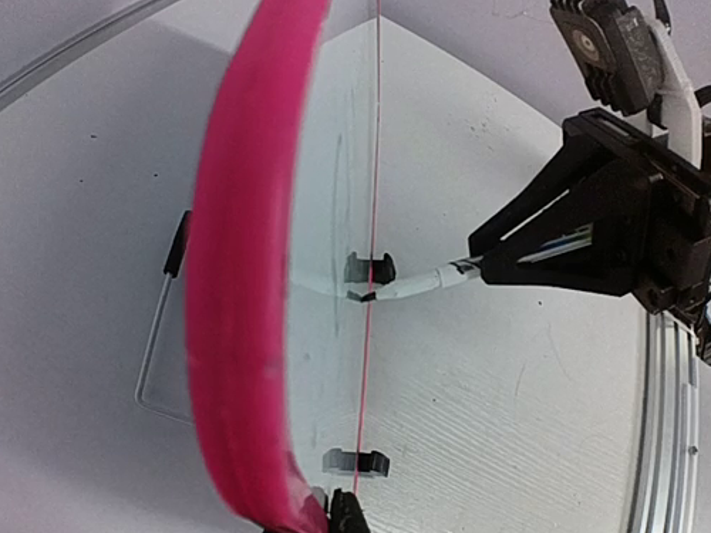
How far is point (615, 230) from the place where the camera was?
7.93 inches

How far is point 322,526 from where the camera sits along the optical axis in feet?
0.25

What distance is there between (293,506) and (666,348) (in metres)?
0.57

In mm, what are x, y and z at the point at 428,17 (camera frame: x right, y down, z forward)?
(117, -379, 670)

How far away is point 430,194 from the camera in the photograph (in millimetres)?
481

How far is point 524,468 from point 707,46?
0.63 m

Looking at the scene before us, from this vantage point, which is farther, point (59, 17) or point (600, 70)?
point (59, 17)

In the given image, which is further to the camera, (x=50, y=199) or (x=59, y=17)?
(x=59, y=17)

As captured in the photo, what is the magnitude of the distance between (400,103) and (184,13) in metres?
0.29

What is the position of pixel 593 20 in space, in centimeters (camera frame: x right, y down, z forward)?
(8.8, -8.8, 14.6)

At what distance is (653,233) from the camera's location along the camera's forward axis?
192 millimetres

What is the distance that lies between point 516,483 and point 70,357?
0.34 meters

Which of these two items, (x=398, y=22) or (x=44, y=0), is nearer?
(x=44, y=0)

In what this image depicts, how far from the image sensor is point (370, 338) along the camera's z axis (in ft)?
1.21

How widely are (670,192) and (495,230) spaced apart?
0.275ft

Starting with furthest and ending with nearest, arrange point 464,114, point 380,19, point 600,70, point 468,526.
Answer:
1. point 380,19
2. point 464,114
3. point 468,526
4. point 600,70

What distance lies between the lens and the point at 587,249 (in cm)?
21.4

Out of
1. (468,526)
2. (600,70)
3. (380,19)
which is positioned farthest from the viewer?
(380,19)

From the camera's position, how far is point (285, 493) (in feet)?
0.21

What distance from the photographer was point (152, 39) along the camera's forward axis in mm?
473

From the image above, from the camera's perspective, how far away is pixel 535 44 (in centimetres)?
63.4

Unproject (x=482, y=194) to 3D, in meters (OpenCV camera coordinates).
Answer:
(0.139, -0.079, 0.514)

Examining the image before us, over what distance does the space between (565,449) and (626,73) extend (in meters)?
0.33
